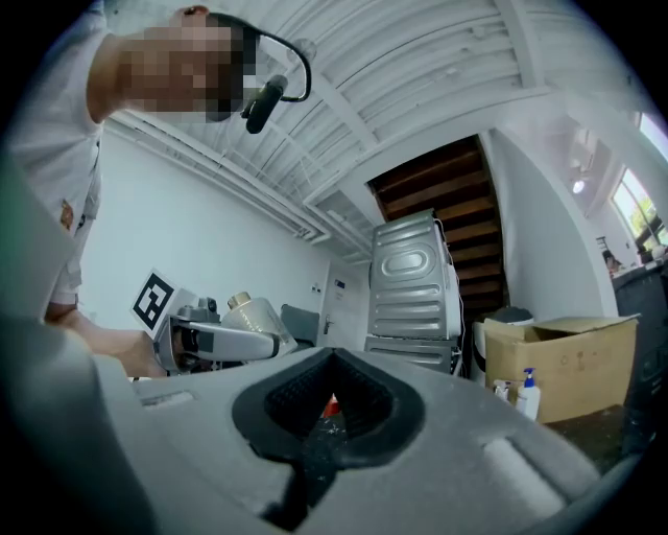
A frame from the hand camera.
Please verify whether the lens is less than 64 centimetres from the spot @ (412, 293). (yes/no) Answer: No.
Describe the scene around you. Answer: You are in a white-walled room with a ribbed white ceiling, and a person wearing headgear stands on the left beside a device with a black-and-white square marker. Stacked grey metal appliances stand in front of a dark wooden staircase. On the right are a cardboard box, a white bottle with a blue top and a bright window.
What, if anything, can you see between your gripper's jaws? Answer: Something small and red shows in the gap between the black jaws, but it isn't clear whether they are touching it.
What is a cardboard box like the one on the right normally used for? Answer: Storing or shipping things.
